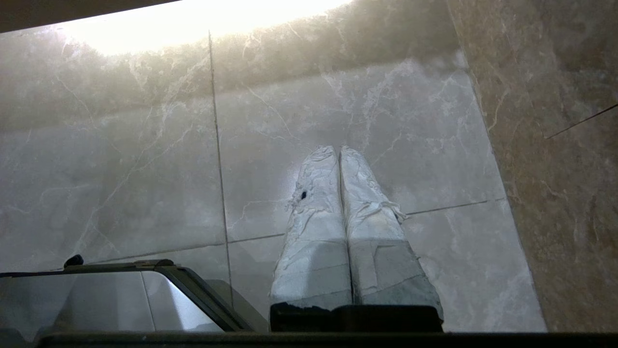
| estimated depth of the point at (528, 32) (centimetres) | 48.6 |
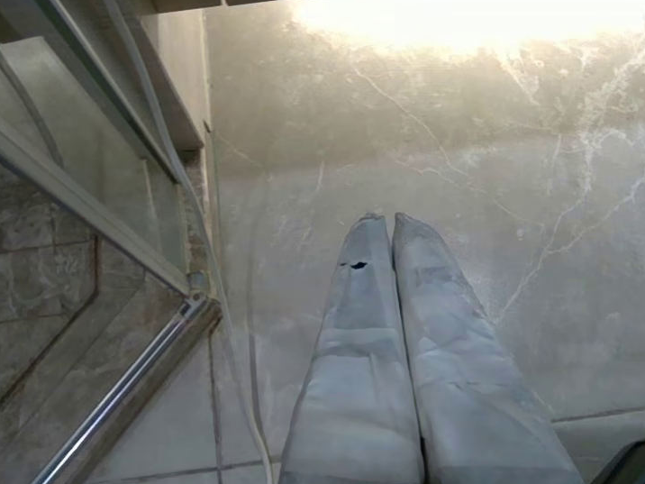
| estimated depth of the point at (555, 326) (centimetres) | 62.9 |
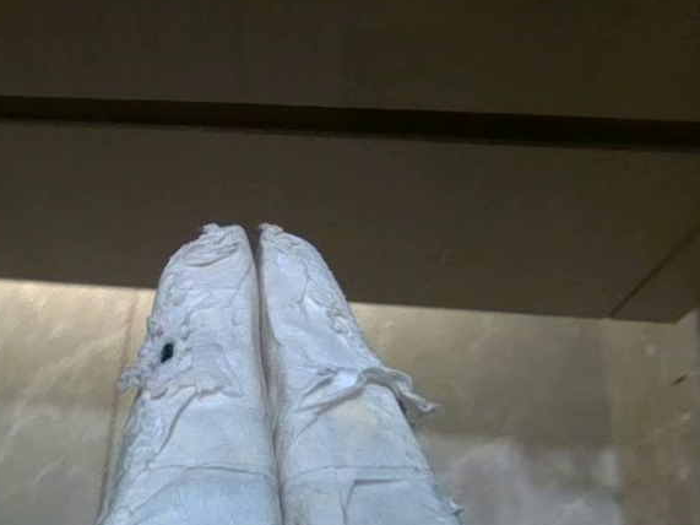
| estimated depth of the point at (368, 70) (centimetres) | 49.0 |
